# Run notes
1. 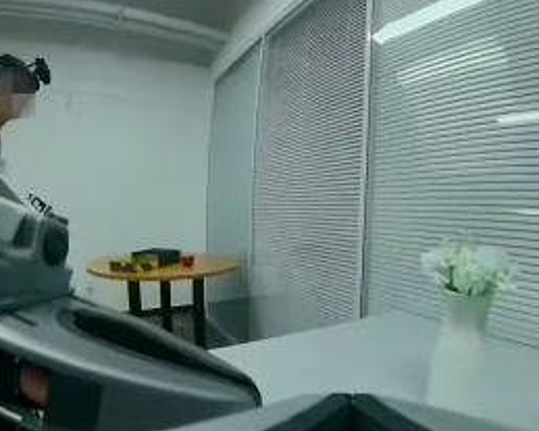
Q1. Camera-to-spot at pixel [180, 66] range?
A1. Around 3379 millimeters.

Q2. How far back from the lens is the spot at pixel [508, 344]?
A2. Around 671 millimeters.

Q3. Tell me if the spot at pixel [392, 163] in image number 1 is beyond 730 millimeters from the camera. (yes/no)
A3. Yes.

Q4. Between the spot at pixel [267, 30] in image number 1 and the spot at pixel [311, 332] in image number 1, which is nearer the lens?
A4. The spot at pixel [311, 332] in image number 1.

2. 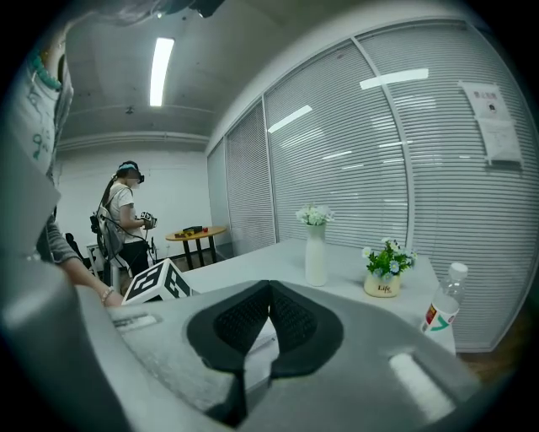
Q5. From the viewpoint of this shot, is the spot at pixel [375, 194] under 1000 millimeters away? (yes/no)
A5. Yes.

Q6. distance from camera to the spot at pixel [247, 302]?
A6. Around 74 millimeters.

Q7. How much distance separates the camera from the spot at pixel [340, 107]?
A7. Around 688 millimeters.

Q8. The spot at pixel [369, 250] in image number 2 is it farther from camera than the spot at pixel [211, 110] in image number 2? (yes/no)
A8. No.

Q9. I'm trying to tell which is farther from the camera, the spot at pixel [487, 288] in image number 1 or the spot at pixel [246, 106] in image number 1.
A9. The spot at pixel [246, 106] in image number 1.

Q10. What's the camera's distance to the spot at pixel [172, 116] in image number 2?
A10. Around 2127 millimeters.

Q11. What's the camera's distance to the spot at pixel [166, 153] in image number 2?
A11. Around 2478 millimeters.

